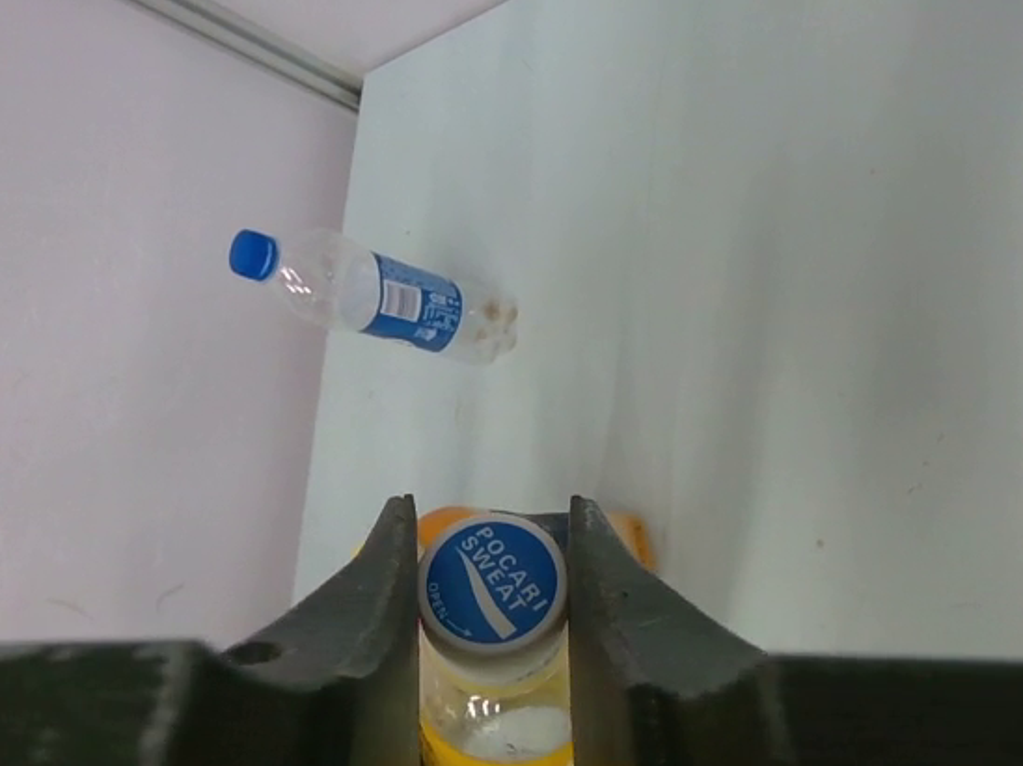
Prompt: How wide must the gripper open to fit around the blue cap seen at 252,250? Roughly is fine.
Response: about 1 inch

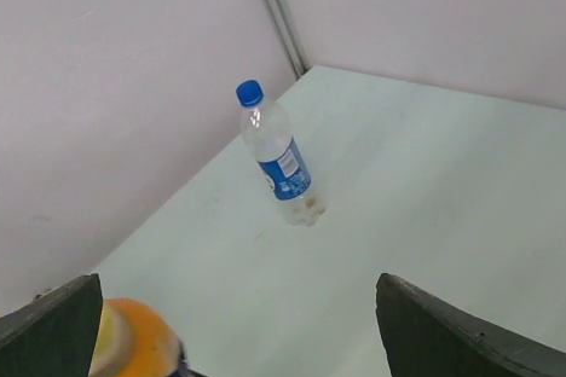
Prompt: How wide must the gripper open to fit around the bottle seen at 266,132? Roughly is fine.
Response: about 2 inches

